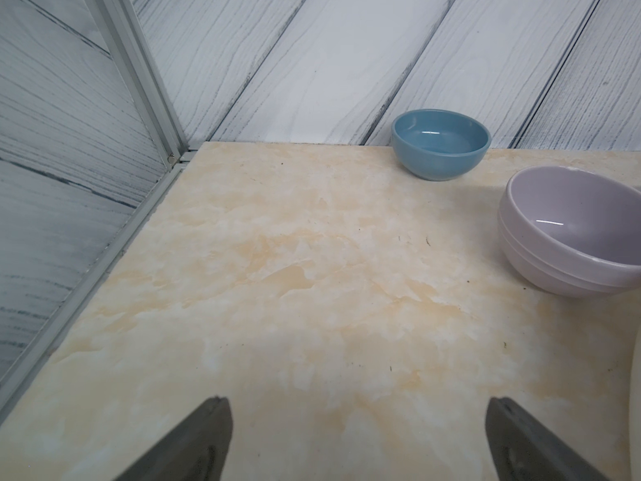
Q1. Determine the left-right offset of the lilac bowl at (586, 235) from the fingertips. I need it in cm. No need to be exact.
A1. Looks like 21 centimeters to the right.

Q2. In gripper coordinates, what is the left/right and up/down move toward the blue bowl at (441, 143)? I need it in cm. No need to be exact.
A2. The gripper should go 13 centimeters to the right and 3 centimeters up.

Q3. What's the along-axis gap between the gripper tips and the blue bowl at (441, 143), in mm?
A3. Around 336 millimeters to go.

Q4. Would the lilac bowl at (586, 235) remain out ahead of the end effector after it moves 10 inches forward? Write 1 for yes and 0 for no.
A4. 0

